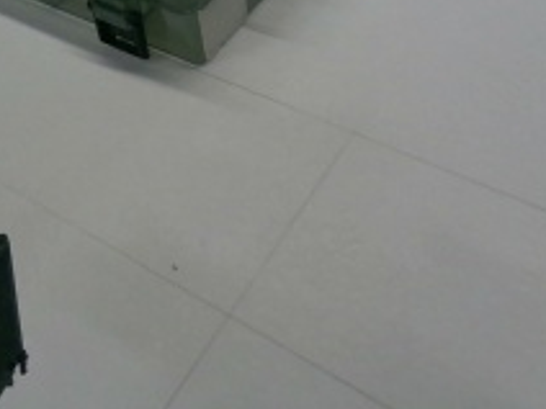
Could you estimate how far pixel 114,407 is from the camera? Answer in millimeters. Answer: 178
Estimate how far pixel 14,47 lies from pixel 240,145 in the physical scene. Answer in millimeters. Answer: 134
What's the range from the camera to pixel 29,14? Answer in millimeters. Answer: 288
depth of pixel 14,47
Answer in millimeters. Answer: 275
